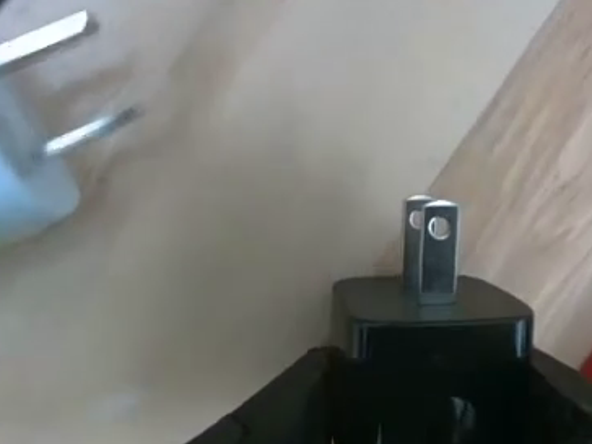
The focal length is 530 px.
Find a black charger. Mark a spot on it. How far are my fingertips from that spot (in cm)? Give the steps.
Where the fingertips would meet: at (424, 370), depth ≈ 11.0 cm
Black charger: at (431, 329), depth ≈ 8.6 cm
Ahead = object depth - fingertip depth = 8.6 - 11.0 = -2.4 cm
Right of the fingertips ≈ -0.1 cm
Down from the fingertips ≈ -1.1 cm
Straight-line distance = √(ahead² + right² + down²) = √((-2.4)² + (-0.1)² + (-1.1)²) = 2.6 cm
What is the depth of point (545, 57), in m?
0.114
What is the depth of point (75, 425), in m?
0.099
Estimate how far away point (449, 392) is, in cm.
8.8
